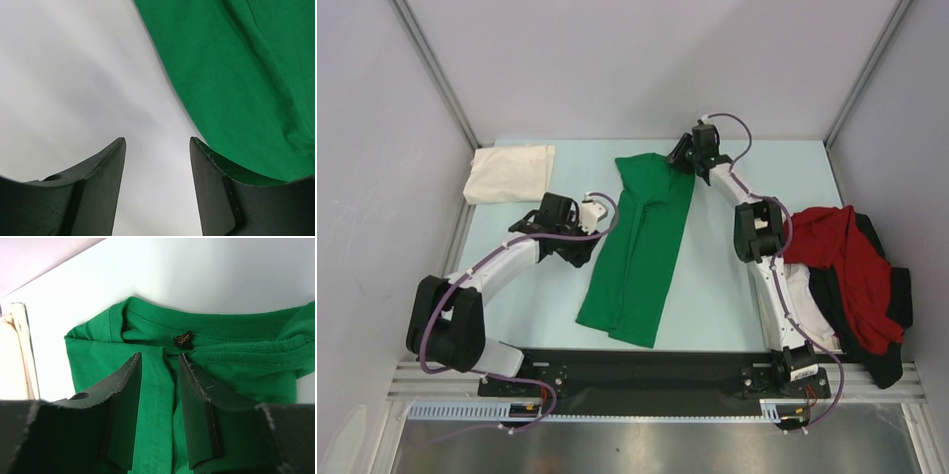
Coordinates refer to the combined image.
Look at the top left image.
The remaining forward travel before the fingers are even with the green cloth located at (246, 74) is 7.4 cm.
The TCP must translate sideways to align with the green cloth located at (246, 74), by 8.9 cm right.
